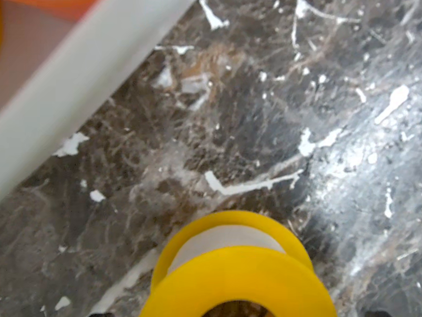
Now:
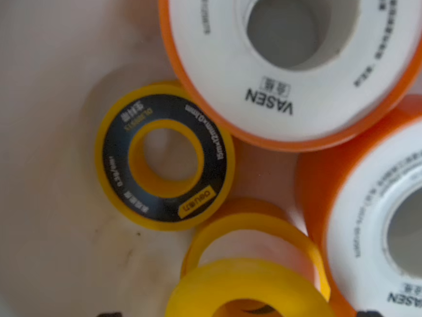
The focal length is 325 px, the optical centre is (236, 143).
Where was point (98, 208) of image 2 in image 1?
out of view
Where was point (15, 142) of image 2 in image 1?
out of view
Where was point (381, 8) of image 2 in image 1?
out of view
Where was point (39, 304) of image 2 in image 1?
out of view
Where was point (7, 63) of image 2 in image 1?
out of view
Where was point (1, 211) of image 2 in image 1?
out of view
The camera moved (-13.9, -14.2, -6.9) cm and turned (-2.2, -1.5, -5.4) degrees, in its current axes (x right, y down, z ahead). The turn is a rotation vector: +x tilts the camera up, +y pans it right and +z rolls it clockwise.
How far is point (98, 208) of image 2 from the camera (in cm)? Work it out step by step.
In image 1: out of view, so can't triangulate
Estimated depth ≈ 12.9 cm
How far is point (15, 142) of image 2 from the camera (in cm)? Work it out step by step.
In image 1: out of view, so can't triangulate
Estimated depth ≈ 9.6 cm
